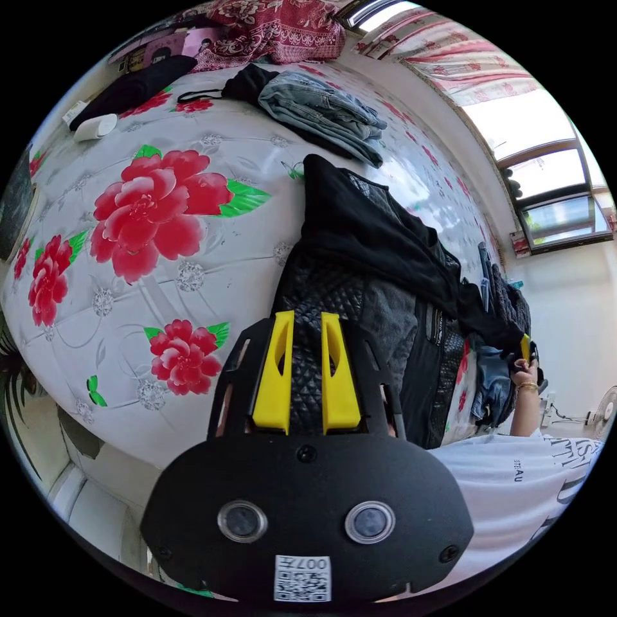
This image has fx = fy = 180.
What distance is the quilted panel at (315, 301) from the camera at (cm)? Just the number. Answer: 23.5
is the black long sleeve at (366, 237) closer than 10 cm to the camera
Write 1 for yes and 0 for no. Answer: 0
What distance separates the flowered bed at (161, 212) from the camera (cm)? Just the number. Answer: 15.9
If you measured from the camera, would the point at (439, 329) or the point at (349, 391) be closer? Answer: point at (349, 391)
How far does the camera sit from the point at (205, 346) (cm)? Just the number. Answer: 18.0
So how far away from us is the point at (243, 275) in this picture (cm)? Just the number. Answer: 20.5
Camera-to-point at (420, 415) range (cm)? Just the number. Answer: 31.7
